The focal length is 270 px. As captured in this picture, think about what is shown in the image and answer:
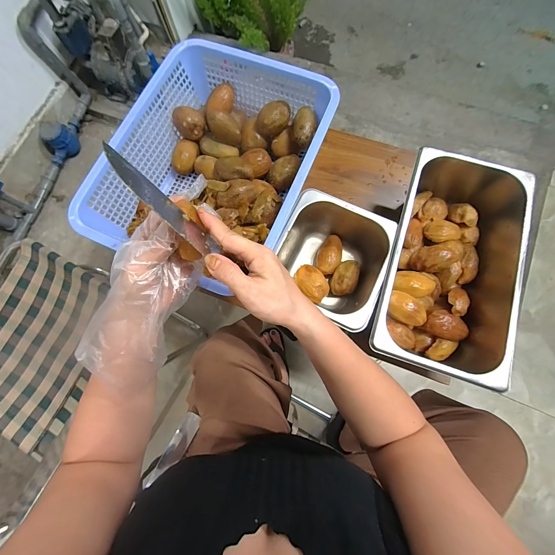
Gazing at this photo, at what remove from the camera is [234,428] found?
424 mm

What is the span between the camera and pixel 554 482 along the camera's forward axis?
0.782m

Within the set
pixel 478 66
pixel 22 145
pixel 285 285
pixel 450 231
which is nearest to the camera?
pixel 285 285

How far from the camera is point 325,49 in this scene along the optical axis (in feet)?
5.034

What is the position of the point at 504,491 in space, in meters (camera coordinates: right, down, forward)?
(0.336, 0.317, 0.393)

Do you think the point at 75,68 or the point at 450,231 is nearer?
the point at 450,231

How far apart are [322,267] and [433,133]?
1.029 meters

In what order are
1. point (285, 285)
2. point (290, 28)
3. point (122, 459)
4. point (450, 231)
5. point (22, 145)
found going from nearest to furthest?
point (285, 285) → point (122, 459) → point (450, 231) → point (22, 145) → point (290, 28)

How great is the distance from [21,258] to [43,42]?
828 millimetres

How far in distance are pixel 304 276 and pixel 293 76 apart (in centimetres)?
33.3

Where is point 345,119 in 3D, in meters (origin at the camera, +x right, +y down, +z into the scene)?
(0.281, -0.655, 1.103)

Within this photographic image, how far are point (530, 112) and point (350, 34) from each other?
108.1 cm

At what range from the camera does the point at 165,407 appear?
86.4 centimetres

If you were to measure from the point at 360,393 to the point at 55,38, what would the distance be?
1.487m

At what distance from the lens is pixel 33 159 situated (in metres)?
1.048

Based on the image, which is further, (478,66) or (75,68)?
(478,66)

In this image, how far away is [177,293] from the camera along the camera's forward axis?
0.288 metres

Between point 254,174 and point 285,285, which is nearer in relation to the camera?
point 285,285

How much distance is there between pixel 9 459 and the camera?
2.817 feet

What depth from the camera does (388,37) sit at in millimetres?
1562

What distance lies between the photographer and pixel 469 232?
44.0cm

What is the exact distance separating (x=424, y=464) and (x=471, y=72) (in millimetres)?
2014

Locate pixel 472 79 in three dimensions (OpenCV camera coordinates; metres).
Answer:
(1.074, -1.090, 1.460)
